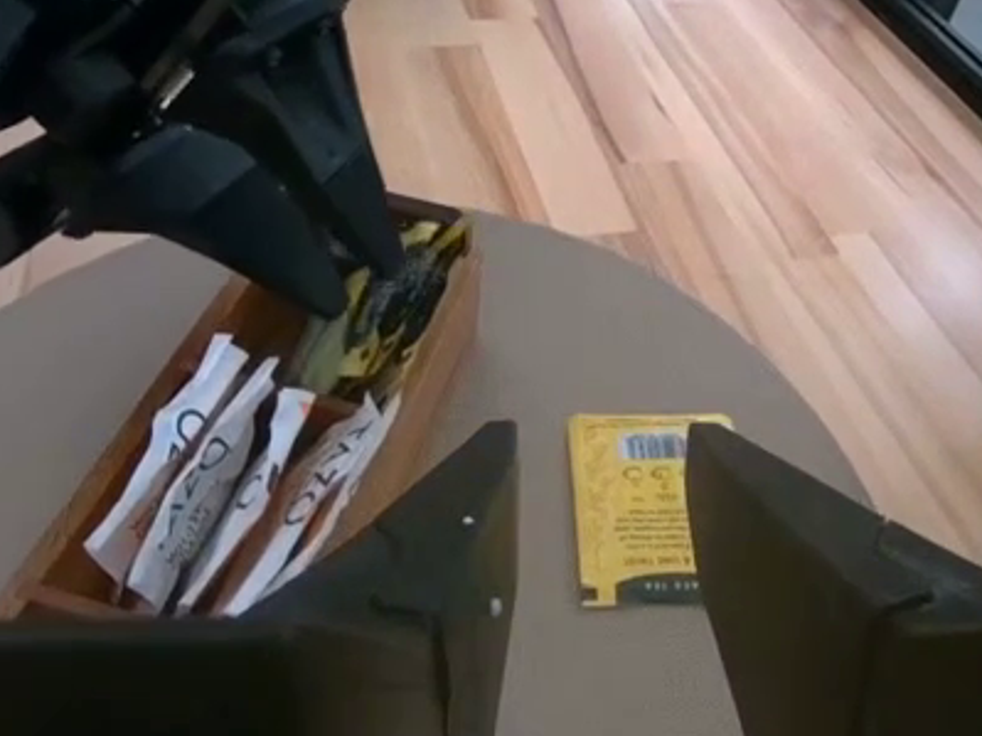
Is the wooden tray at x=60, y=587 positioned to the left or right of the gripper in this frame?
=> left
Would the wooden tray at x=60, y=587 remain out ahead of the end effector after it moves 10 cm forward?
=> nope
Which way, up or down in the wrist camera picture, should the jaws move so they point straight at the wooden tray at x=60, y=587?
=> down
